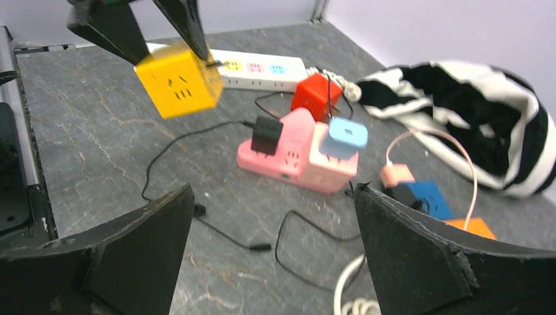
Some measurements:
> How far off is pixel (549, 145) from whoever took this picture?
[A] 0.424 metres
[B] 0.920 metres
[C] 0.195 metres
[A]
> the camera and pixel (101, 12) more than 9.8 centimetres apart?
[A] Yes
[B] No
[A]
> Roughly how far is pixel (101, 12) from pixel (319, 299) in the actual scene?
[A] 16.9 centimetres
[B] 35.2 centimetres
[B]
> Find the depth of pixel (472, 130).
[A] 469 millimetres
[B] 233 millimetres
[A]
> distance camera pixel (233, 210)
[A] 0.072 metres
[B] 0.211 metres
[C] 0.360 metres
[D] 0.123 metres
[C]
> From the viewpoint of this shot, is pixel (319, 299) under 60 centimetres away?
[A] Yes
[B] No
[A]
